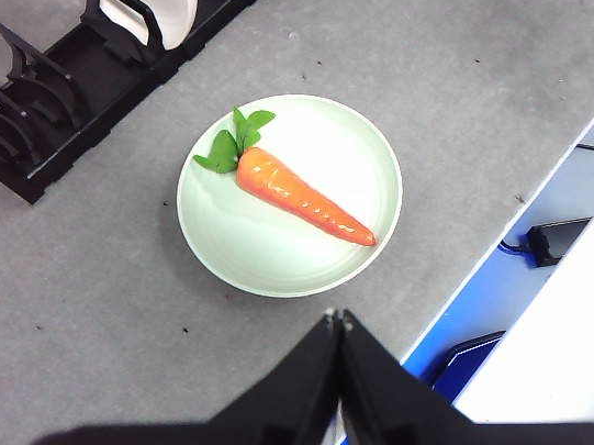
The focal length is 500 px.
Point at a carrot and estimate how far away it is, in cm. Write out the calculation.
Pixel: (266, 176)
Edge pixels: (238, 161), (374, 234)
Size in pixels = √((374 − 238)² + (234 − 161)²) = 154 px
True size ≈ 14.0 cm
Depth = focal length × true size ÷ size in pixels = 500 × 14.0 ÷ 154 = 45.5 cm
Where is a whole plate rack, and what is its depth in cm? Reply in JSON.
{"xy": [65, 93], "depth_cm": 48.9}
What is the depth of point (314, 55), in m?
0.534
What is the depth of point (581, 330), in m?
0.398
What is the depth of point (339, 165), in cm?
47.5
